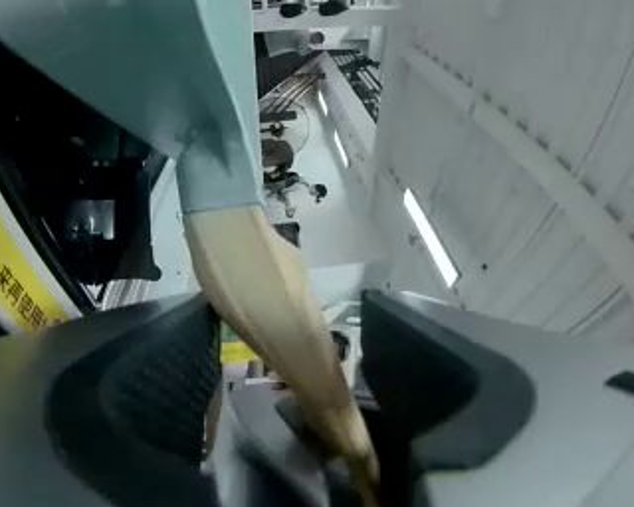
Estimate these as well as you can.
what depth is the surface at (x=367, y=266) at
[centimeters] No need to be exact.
around 515 centimeters
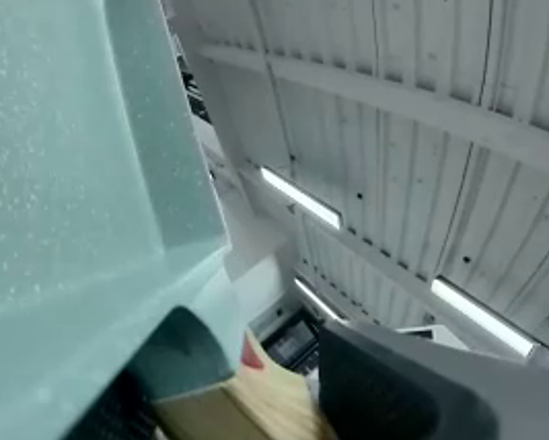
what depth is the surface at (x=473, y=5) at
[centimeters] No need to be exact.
around 117 centimeters
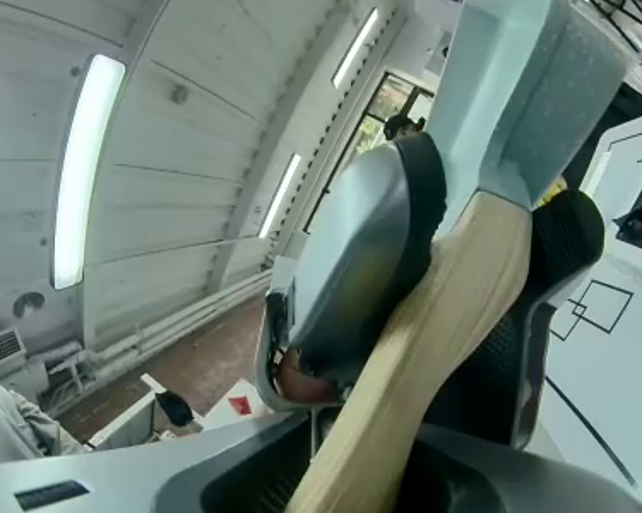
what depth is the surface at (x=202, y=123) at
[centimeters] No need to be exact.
around 201 centimeters
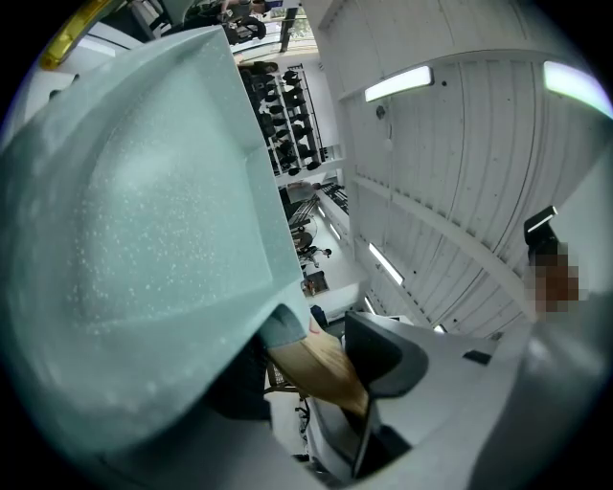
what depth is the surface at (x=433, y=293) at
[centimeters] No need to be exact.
around 197 centimeters
